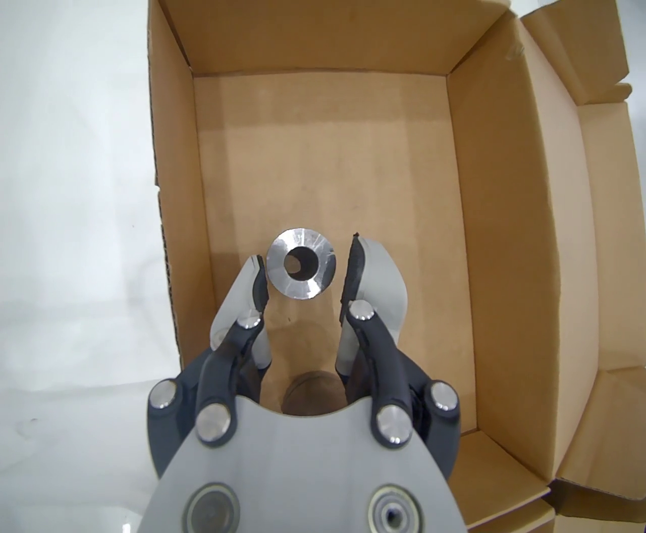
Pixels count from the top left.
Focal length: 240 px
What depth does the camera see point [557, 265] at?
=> 13.0 centimeters
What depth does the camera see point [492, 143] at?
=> 15.9 centimeters
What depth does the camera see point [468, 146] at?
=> 17.8 centimeters
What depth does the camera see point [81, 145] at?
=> 15.9 centimeters
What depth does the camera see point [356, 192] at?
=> 18.1 centimeters
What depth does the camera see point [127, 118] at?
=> 16.3 centimeters
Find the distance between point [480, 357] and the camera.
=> 18.8 centimeters
